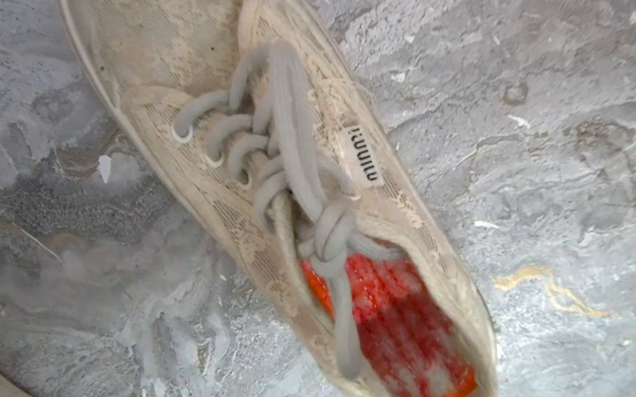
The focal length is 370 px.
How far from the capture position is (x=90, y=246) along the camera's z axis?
0.208 m

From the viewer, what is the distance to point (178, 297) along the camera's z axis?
203mm

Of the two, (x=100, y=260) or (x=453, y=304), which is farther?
(x=100, y=260)

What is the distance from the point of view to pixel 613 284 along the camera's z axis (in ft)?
0.594

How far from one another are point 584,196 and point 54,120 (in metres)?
0.278

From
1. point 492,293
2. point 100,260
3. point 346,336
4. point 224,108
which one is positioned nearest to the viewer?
point 346,336

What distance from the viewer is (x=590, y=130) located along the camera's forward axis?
0.612ft

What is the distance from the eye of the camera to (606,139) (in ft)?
0.609

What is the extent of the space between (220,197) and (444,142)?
0.380ft

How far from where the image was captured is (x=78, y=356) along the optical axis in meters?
0.206

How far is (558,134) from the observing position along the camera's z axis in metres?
0.188

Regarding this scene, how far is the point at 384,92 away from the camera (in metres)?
0.198

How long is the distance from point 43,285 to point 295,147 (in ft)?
0.574

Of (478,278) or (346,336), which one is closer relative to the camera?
(346,336)

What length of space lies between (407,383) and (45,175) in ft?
0.664

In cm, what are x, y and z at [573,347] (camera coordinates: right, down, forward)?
(14.1, 7.7, 18.1)

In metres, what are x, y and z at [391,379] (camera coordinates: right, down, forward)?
(0.025, 0.058, 0.120)
